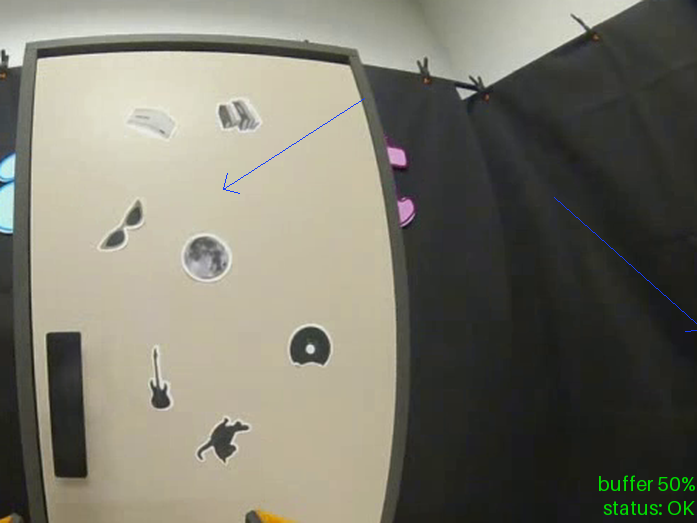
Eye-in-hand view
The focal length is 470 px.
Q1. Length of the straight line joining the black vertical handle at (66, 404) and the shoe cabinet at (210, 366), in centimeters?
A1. 13.2 cm

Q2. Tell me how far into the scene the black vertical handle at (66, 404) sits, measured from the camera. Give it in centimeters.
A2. 31.4 cm

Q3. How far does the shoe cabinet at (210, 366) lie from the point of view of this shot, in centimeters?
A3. 38.5 cm

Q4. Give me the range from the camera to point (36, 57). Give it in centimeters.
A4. 37.3 cm

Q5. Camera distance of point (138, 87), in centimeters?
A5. 40.9 cm

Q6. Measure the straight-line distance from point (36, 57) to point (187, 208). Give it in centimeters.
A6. 25.9 cm

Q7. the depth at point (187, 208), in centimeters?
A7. 40.1 cm

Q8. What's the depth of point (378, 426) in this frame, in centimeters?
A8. 44.7 cm

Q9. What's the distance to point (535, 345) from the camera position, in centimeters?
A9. 115.7 cm

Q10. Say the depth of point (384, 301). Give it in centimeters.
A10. 46.9 cm

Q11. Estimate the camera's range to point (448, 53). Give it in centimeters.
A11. 190.8 cm

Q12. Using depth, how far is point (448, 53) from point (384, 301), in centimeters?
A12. 188.4 cm

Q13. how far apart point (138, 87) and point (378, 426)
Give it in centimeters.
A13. 45.3 cm

